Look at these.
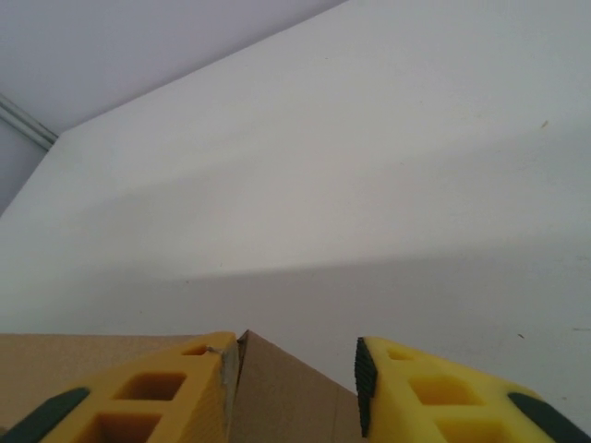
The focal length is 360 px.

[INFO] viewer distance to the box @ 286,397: 0.128 metres.
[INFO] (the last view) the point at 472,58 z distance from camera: 0.257 metres.
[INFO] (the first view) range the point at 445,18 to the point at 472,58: 0.066 metres.
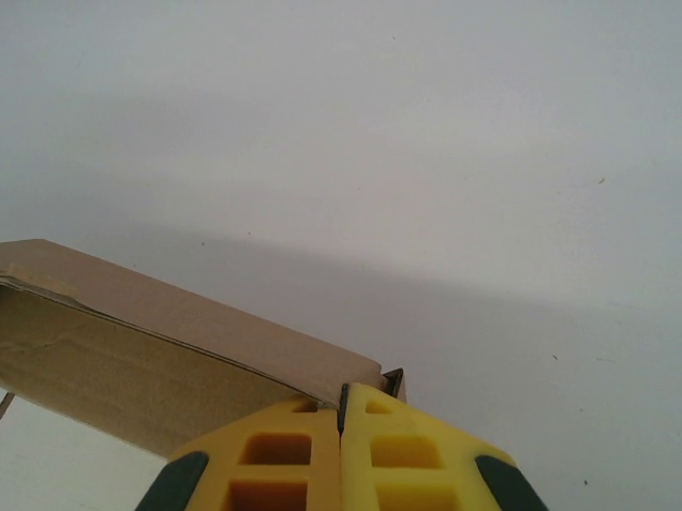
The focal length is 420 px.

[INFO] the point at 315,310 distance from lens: 0.242 metres.
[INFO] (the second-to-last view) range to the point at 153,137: 0.459 metres.
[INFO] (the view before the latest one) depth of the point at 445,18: 0.298 metres.
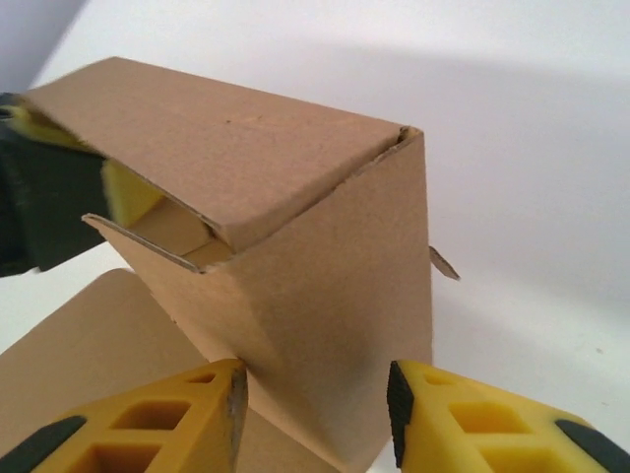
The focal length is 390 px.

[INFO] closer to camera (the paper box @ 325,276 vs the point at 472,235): The paper box @ 325,276.
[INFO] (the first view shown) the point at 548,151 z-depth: 0.190 metres.
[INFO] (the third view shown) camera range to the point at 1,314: 0.424 metres.
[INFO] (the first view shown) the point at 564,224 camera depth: 0.167 metres.
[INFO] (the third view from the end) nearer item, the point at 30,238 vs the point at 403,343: The point at 403,343.
